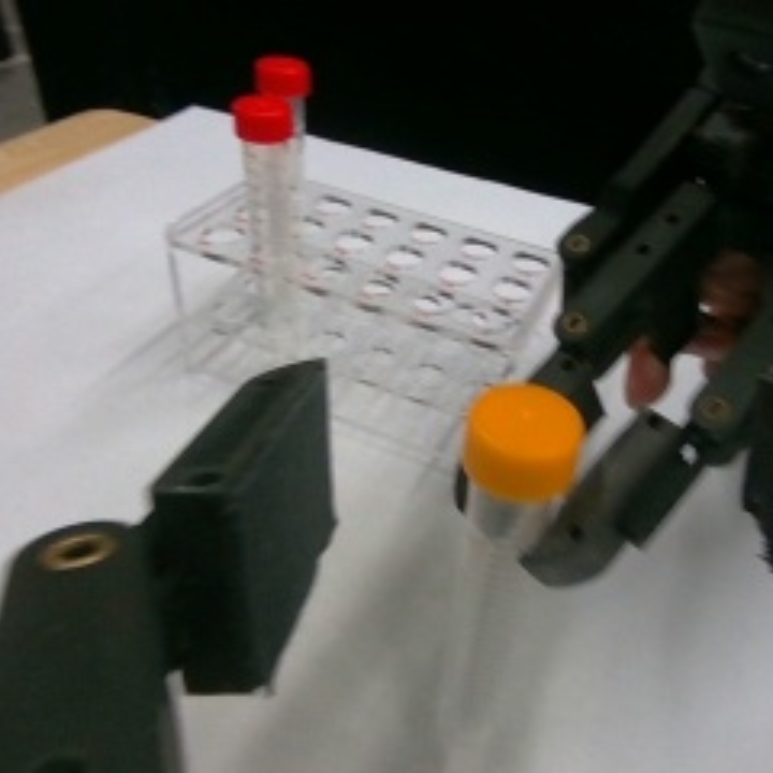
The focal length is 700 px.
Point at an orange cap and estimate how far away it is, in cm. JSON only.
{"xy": [526, 426], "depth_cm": 12.8}
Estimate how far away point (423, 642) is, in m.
0.236
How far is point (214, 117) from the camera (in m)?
0.556
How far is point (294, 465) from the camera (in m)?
0.088
